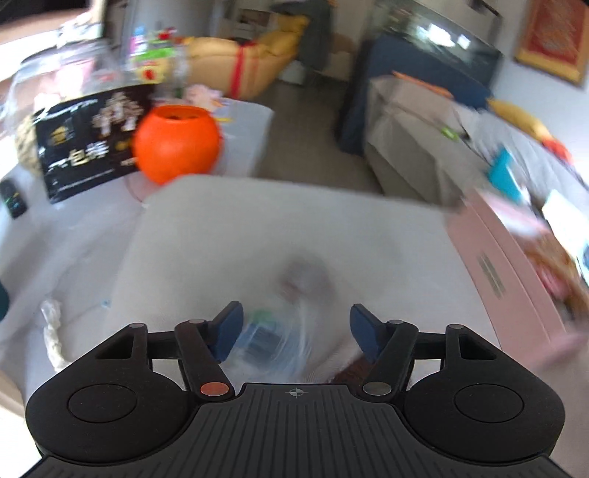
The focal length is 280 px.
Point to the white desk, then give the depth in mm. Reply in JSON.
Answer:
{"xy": [258, 227], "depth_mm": 231}

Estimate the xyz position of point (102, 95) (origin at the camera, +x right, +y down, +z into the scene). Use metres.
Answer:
(-0.319, -0.244, 0.322)

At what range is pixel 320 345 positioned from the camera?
16.2 centimetres

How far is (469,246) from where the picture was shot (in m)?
0.265

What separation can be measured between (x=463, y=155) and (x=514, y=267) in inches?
42.44

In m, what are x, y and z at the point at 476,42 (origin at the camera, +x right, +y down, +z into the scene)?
(1.346, -1.493, 1.290)

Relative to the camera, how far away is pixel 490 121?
1253mm

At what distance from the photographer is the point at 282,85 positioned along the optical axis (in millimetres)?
3164

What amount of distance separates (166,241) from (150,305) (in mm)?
59

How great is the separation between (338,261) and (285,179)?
121.1cm

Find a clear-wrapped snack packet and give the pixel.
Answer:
[269, 342]

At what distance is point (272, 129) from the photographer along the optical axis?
186.5cm

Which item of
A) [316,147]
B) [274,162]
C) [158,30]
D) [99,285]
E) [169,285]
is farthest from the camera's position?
[158,30]

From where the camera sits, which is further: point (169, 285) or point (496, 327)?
point (496, 327)

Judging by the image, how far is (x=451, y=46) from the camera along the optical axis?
53.68 inches

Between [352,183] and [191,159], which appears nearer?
[191,159]

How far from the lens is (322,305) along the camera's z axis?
0.610ft

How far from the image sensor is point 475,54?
1358mm

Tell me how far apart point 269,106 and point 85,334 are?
2480 mm
